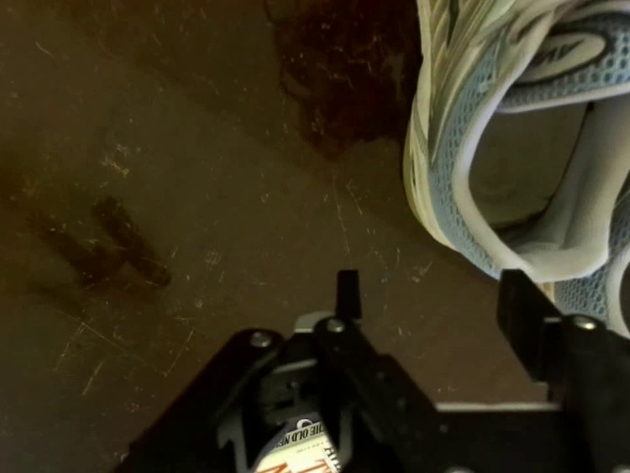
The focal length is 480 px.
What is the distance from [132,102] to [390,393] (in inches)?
9.50

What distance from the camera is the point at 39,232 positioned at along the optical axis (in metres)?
0.310

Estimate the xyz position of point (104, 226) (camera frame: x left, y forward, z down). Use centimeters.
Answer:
(12.9, 30.7, -0.6)

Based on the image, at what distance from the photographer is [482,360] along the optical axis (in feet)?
1.112

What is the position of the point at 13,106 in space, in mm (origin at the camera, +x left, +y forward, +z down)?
(166, 279, -72)

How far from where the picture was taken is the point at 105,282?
0.323 meters

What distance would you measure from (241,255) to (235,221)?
0.024 m

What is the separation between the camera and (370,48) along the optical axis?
0.258 metres

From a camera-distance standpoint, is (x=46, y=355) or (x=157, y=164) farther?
(x=46, y=355)

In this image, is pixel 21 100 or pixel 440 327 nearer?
pixel 21 100

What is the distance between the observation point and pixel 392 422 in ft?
0.271

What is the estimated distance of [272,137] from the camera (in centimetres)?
27.9

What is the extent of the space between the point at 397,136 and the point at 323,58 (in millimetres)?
60

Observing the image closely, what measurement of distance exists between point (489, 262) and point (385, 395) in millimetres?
126

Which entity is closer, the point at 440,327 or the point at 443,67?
the point at 443,67

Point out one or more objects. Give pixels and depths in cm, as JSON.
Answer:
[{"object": "book", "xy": [297, 453], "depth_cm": 31.4}]

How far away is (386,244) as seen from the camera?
0.997 feet

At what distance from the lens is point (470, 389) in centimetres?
35.0
